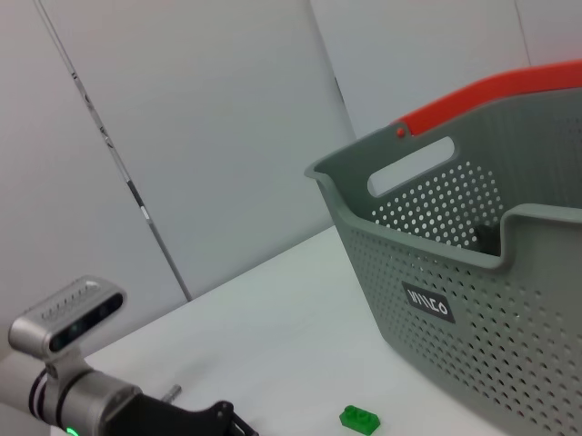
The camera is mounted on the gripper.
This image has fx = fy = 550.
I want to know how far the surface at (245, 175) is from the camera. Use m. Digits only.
0.91
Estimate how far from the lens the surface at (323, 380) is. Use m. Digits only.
0.55
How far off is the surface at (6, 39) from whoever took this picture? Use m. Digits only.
0.76
